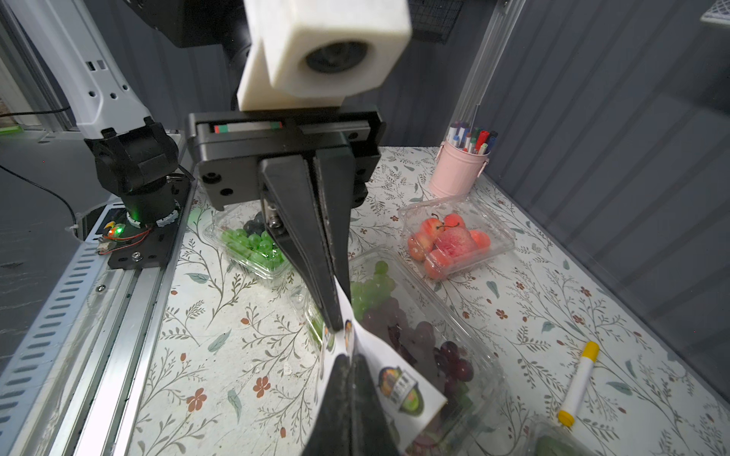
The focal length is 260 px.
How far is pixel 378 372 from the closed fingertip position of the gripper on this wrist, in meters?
0.012

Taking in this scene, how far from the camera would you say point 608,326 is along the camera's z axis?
0.407 metres

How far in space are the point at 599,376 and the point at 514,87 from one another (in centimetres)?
61.0

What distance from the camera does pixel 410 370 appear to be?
0.085 m

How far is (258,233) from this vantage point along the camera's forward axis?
378 millimetres

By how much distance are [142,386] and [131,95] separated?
0.317m

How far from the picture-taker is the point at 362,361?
87mm

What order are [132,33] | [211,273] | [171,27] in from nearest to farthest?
[171,27] < [211,273] < [132,33]

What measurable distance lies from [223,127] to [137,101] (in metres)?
0.319

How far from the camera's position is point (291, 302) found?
0.354 m

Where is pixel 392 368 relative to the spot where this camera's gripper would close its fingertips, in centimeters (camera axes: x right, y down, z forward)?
(1.2, -0.5, -0.9)

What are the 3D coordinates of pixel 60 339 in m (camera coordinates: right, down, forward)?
(-0.325, 0.119, 0.282)

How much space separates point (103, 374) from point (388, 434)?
1.164 ft

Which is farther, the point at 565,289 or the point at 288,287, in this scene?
the point at 565,289

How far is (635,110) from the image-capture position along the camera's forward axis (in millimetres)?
442

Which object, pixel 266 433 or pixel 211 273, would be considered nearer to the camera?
pixel 266 433

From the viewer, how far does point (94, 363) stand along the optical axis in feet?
0.893

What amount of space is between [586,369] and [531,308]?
3.69 inches

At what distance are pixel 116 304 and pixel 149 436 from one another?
0.161m

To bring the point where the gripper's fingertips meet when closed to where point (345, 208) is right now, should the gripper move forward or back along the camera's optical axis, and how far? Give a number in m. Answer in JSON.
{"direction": "forward", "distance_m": 0.028}

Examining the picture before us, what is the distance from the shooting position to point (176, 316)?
32.0 centimetres

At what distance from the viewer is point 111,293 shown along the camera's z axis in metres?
0.328

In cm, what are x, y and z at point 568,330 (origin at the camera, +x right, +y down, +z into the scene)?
(33.0, 15.2, 39.2)

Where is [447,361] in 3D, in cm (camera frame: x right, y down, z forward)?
(9.9, 13.6, 27.1)

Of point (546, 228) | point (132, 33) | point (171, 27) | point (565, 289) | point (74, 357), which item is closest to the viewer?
point (171, 27)

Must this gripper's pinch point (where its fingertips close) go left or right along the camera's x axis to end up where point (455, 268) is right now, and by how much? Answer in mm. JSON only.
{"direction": "right", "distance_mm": 147}

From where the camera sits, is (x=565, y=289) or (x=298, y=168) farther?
(x=565, y=289)
